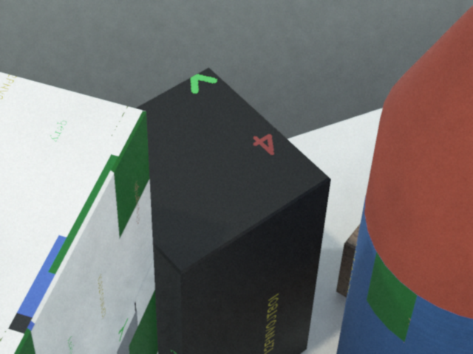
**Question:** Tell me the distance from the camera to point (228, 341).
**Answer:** approximately 43.4 centimeters

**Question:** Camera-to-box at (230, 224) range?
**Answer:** approximately 38.8 centimeters

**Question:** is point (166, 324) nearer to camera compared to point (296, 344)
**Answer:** yes

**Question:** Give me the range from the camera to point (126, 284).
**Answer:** approximately 34.5 centimeters

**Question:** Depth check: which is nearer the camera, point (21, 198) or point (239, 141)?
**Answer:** point (21, 198)

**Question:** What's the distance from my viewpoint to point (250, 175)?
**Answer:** approximately 40.2 centimeters

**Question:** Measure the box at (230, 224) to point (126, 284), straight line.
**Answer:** approximately 5.6 centimeters

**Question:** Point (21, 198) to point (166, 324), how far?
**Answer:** approximately 13.0 centimeters

